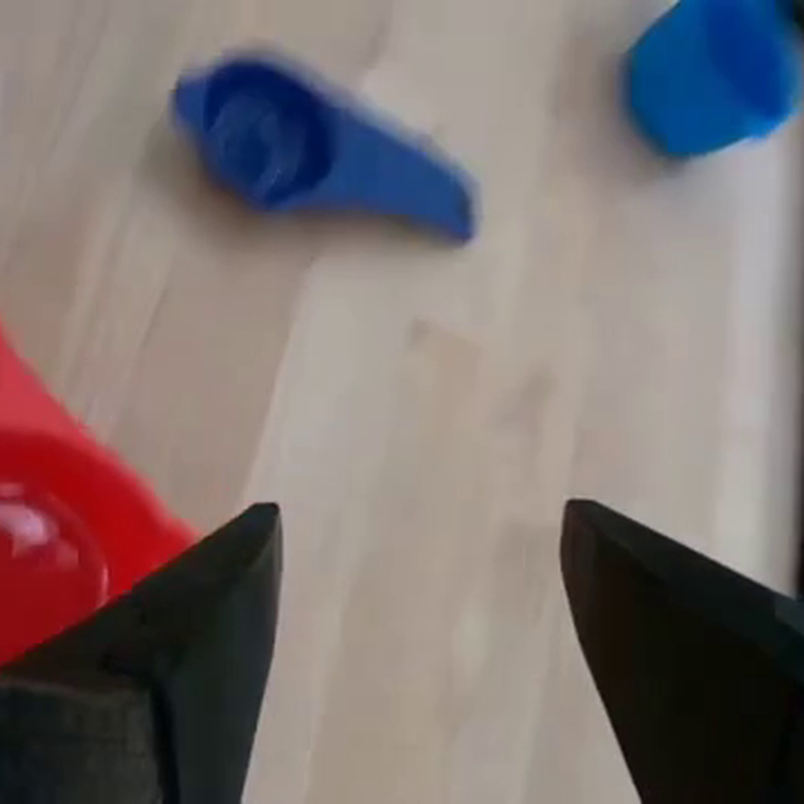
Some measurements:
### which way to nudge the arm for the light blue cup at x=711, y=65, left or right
right

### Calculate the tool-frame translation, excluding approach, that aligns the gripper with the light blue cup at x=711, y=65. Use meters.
0.159 to the right and 0.087 up

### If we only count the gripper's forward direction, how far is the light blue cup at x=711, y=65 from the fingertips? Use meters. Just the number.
0.276

